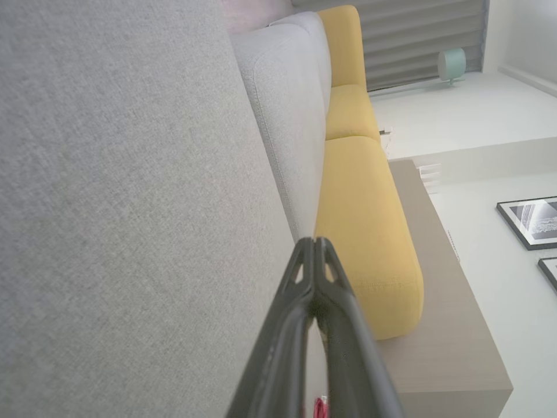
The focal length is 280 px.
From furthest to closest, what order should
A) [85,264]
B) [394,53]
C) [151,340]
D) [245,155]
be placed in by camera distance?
1. [394,53]
2. [245,155]
3. [151,340]
4. [85,264]

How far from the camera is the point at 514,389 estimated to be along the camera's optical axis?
0.89 metres

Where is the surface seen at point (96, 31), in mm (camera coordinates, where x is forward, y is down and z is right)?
(175, -103, -105)

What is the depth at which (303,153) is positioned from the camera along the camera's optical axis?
77.4 centimetres

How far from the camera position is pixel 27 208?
0.432ft

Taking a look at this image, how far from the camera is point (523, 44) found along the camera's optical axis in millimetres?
2688

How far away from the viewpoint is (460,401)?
76.6cm

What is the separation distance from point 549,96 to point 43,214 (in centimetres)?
336.8

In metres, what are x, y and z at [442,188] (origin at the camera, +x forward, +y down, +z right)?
(1.971, -0.152, 1.211)

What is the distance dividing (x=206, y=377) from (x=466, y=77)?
4026 millimetres

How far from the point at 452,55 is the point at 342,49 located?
119.3cm

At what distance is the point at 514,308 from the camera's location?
3.711 feet

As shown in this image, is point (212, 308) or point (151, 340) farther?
point (212, 308)

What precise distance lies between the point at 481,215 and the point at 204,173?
76.59 inches

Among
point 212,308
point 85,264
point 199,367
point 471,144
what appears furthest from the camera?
point 471,144

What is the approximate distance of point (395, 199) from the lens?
1.12 meters

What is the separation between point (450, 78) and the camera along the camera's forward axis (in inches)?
111.65

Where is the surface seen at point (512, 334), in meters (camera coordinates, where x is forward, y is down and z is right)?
(1.048, 0.531, 0.990)

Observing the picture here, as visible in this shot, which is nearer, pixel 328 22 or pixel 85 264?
pixel 85 264

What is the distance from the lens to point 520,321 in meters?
1.08

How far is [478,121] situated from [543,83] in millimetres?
1001

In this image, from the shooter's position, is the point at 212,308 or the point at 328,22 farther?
the point at 328,22

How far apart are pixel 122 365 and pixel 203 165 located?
159 millimetres
